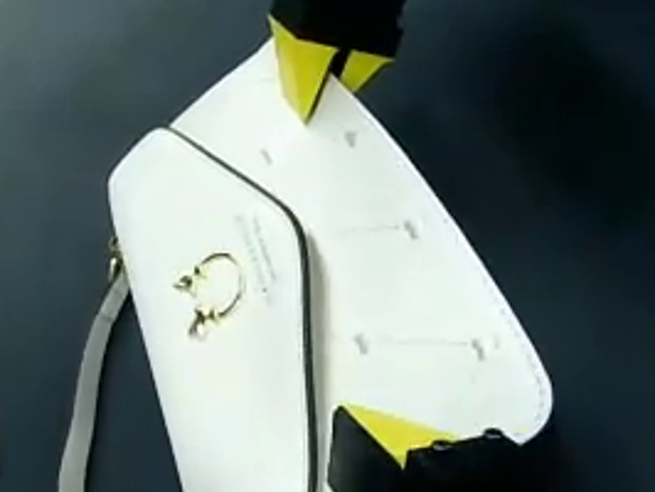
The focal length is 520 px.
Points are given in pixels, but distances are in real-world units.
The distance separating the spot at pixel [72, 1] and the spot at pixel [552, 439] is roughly 0.566 m.
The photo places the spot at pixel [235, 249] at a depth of 0.196 m.
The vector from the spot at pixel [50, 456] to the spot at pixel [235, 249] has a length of 0.185 m.
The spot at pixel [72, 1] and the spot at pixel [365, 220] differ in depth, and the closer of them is the spot at pixel [365, 220].
